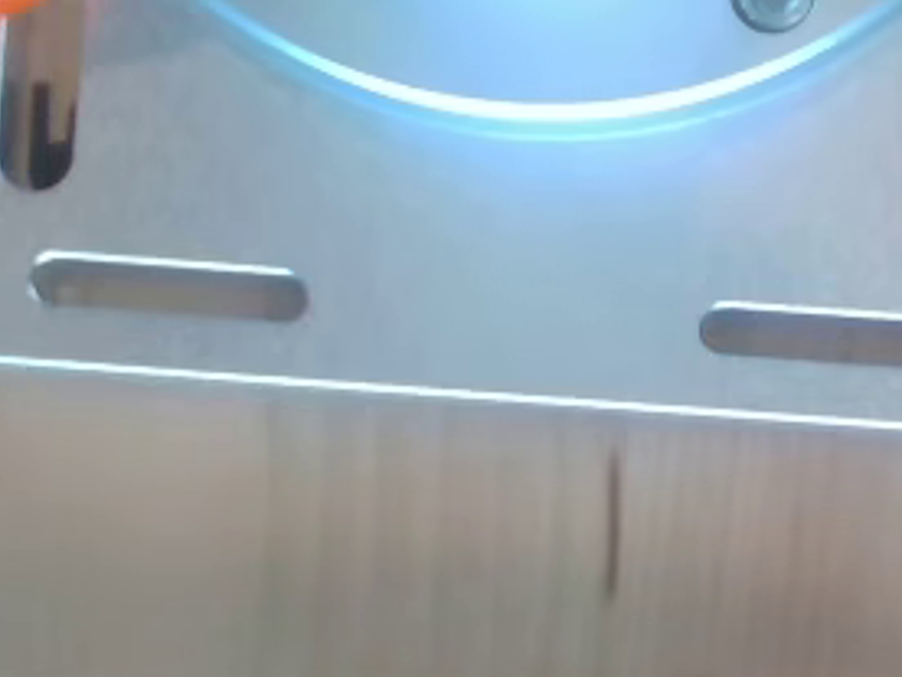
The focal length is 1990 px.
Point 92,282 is 0 centimetres above the table.
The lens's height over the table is 23 centimetres.
